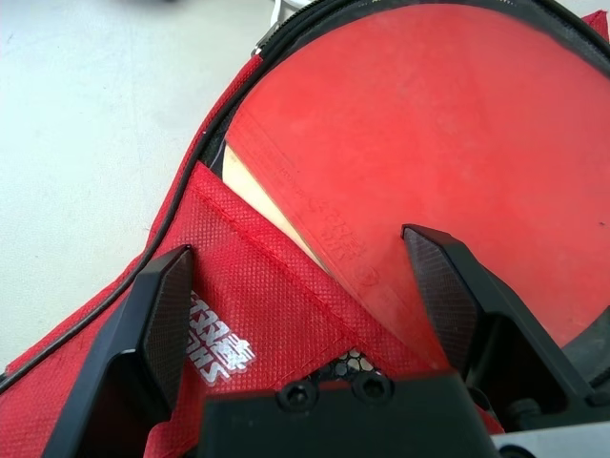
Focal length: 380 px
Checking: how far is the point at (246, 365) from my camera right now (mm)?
~106 mm
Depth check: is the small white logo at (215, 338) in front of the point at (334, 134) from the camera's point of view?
Yes
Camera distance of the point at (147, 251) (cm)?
~13.0 cm
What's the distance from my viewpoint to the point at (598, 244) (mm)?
~119 mm
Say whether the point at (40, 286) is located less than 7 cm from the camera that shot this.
No
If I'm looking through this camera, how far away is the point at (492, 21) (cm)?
~14.2 cm
